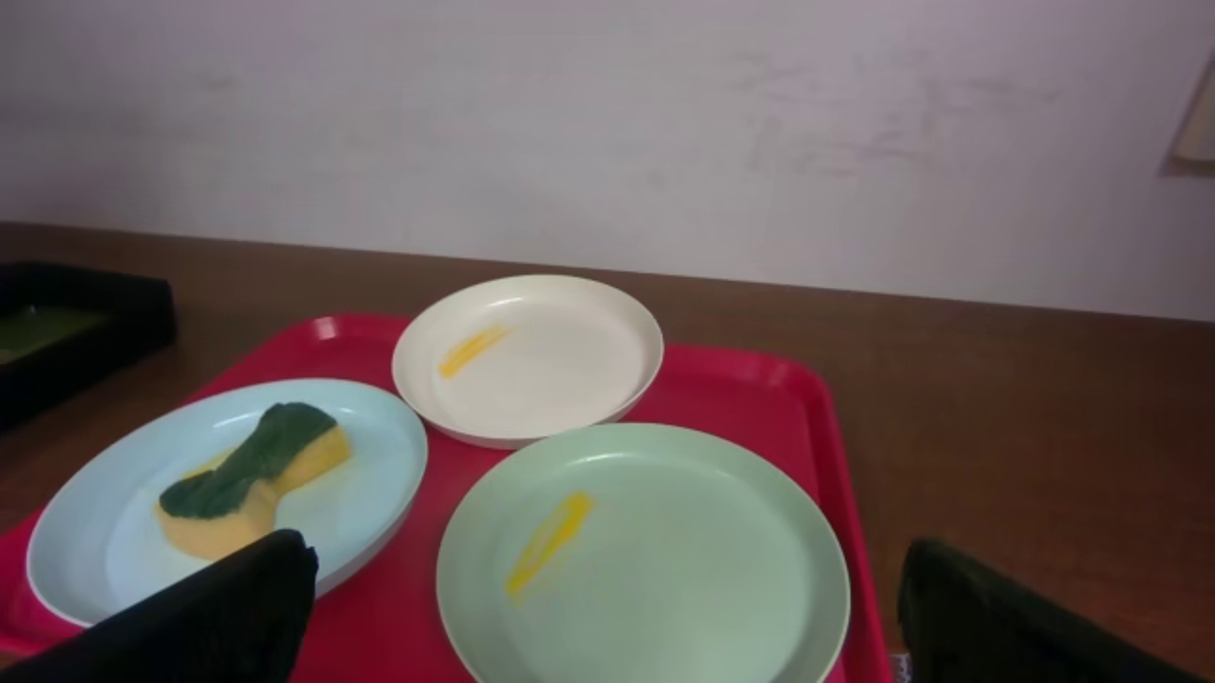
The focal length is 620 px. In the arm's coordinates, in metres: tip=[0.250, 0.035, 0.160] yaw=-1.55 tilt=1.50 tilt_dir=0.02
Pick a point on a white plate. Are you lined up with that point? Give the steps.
White plate: pixel (555, 380)
Where the gripper would land, going straight down: below the picture
Offset right in the picture ≈ -0.035 m
Offset up in the picture ≈ 0.304 m
Picture right, in the arm's axes = (cos(yaw), sin(yaw)) = (cos(-1.55), sin(-1.55)) = (0.021, -1.000)
Picture up, in the arm's axes = (-sin(yaw), cos(yaw)) = (1.000, 0.021)
Move = offset right × picture right + offset up × picture up = -0.035 × (0.021, -1.000) + 0.304 × (1.000, 0.021) = (0.303, 0.041) m
Goal = tip + move = (0.250, 0.035) + (0.303, 0.041) = (0.553, 0.076) m
Distance to move = √(0.303² + 0.041²) = 0.306 m
Lined up (within 0.02 m)? 0.306 ≥ 0.02, so no
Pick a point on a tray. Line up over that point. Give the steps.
Tray: pixel (741, 395)
Where the gripper would land, going straight down: below the picture
Offset right in the picture ≈ 0.096 m
Offset up in the picture ≈ 0.295 m
Picture right, in the arm's axes = (cos(yaw), sin(yaw)) = (cos(-1.55), sin(-1.55)) = (0.021, -1.000)
Picture up, in the arm's axes = (-sin(yaw), cos(yaw)) = (1.000, 0.021)
Move = offset right × picture right + offset up × picture up = 0.096 × (0.021, -1.000) + 0.295 × (1.000, 0.021) = (0.297, -0.090) m
Goal = tip + move = (0.250, 0.035) + (0.297, -0.090) = (0.547, -0.055) m
Distance to move = √(0.297² + (-0.090)²) = 0.310 m
Lined up before moving (within 0.02 m)? 0.310 ≥ 0.02, so no
